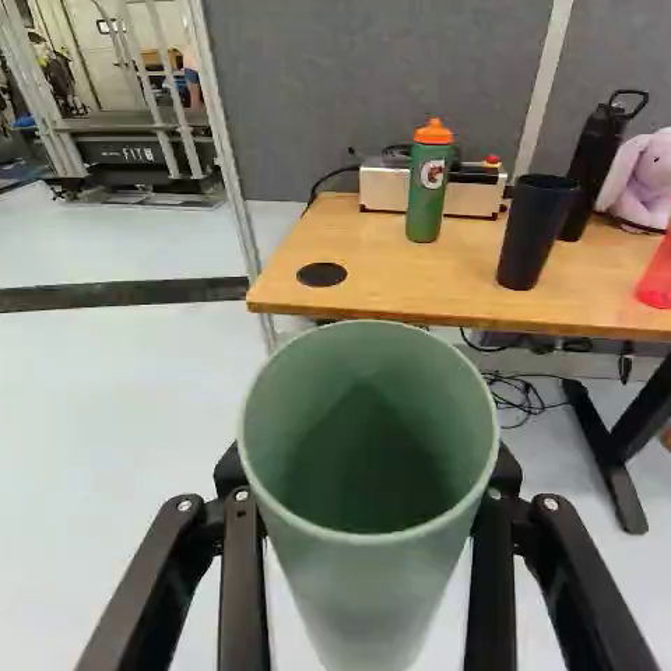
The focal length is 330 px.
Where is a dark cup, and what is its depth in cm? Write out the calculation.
Location: (543, 201)
Edge pixels: (526, 290), (549, 175)
Size in pixels = √((549 − 526)² + (290 − 175)²) = 117 px
True size ≈ 18.2 cm
Depth = focal length × true size ÷ size in pixels = 330 × 18.2 ÷ 117 = 51.3 cm
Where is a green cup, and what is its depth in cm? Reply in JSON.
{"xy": [368, 422], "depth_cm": 15.2}
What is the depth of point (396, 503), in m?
0.18
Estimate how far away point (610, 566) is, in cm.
85.9
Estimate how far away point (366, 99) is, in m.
0.88
